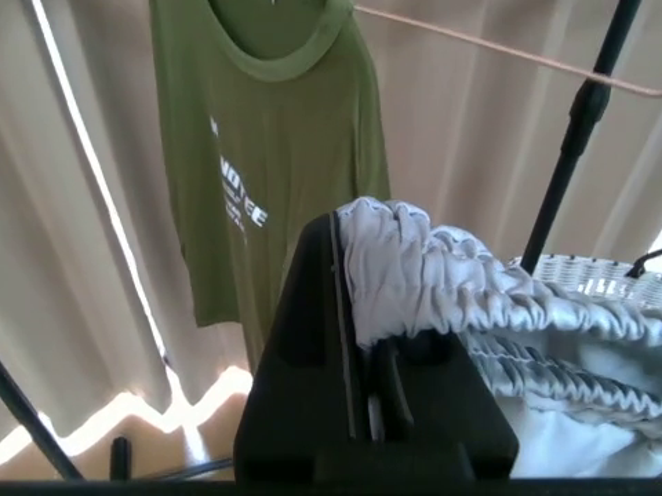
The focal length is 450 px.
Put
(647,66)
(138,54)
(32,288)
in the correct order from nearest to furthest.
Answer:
1. (138,54)
2. (32,288)
3. (647,66)

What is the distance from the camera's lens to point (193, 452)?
3.292ft

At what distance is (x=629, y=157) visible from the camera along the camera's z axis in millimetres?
1075

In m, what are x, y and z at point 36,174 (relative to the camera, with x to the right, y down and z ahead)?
(-0.447, -0.112, 0.662)

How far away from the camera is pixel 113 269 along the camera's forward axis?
0.762 m

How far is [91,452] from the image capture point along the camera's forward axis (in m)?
0.991

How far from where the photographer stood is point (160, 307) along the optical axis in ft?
2.777

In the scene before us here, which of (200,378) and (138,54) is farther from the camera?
(200,378)

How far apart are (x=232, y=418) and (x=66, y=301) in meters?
0.470

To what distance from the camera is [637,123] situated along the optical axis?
1012mm

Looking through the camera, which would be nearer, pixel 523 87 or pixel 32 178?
pixel 32 178

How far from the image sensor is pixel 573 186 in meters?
1.064

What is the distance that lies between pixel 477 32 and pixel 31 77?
0.664 metres

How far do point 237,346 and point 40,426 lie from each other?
471 mm

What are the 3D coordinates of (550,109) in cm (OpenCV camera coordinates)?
(43.3, -27.5, 90.8)

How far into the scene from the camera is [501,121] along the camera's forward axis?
0.873 meters

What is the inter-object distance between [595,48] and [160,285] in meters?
0.912

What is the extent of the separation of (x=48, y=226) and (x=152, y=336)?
0.291m

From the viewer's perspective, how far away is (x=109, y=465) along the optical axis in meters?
0.962

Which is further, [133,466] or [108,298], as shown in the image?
[133,466]

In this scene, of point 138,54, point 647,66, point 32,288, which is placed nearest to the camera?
point 138,54

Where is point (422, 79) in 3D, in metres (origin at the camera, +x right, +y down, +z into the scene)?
(0.152, -0.286, 0.766)

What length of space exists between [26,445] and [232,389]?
0.474 metres
